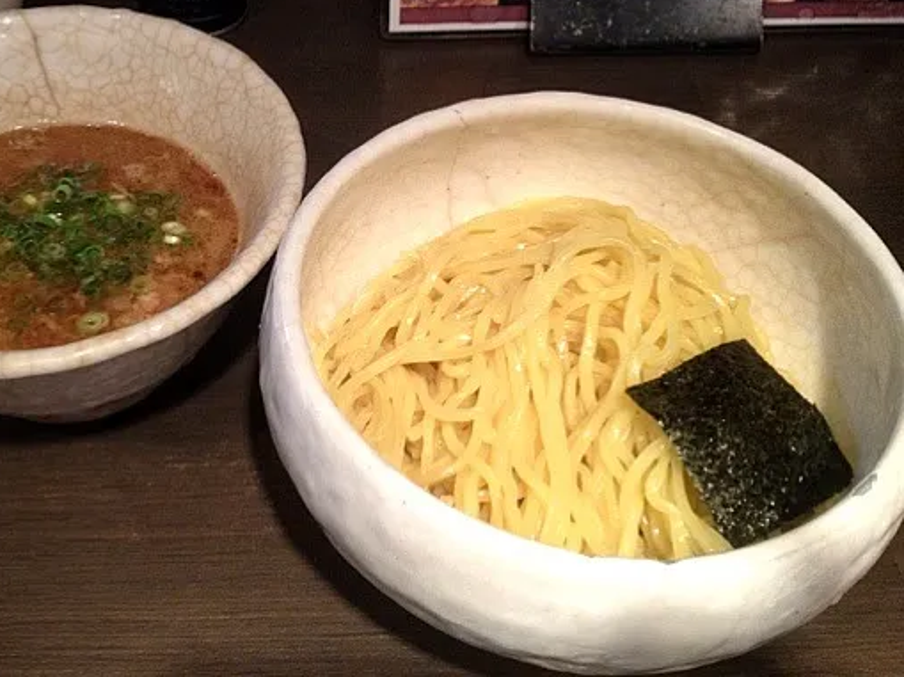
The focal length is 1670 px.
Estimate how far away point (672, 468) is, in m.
0.526
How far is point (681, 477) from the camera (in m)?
0.525
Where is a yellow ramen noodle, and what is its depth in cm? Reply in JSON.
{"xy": [537, 372], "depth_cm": 54.7}
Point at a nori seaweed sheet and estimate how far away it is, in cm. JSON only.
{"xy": [746, 439], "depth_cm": 51.8}
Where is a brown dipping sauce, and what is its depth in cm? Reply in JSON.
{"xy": [22, 294], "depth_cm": 60.6}
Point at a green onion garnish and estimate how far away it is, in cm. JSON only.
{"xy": [64, 231], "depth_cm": 62.8}
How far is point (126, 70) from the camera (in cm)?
67.0
